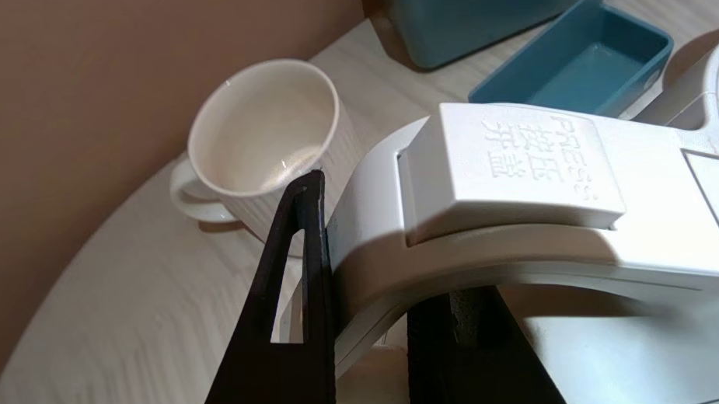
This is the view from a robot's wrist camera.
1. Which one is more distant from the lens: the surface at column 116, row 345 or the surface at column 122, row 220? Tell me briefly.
The surface at column 122, row 220, by depth.
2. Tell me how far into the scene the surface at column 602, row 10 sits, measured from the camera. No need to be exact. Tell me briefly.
Roughly 34 centimetres.
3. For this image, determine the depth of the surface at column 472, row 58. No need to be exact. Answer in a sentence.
It's roughly 40 centimetres from the lens.
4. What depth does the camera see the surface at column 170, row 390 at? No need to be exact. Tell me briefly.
Somewhere near 32 centimetres.
